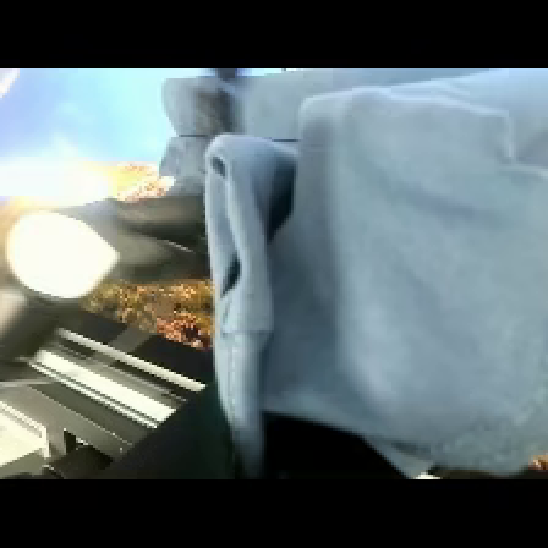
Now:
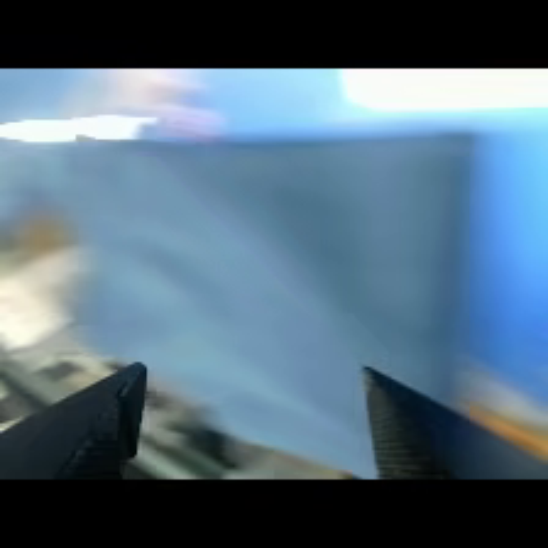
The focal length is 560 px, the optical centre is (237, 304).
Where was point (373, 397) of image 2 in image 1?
on the gripper
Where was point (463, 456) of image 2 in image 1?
on the gripper
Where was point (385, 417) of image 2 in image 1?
on the gripper
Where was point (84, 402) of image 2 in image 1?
on the gripper
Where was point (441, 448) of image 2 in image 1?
on the gripper
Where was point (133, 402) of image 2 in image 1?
on the gripper
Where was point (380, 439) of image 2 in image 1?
on the gripper
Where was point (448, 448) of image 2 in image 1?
on the gripper
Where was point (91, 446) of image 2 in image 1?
on the gripper
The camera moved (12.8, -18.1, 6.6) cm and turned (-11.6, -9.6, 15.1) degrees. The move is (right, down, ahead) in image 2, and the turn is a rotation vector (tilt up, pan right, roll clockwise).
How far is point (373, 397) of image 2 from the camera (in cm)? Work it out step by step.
Same point in image 1: it moves with the camera, so can't triangulate
Depth by eye ≈ 15.4 cm
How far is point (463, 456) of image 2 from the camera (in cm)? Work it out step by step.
Same point in image 1: it moves with the camera, so can't triangulate
Depth by eye ≈ 10.8 cm
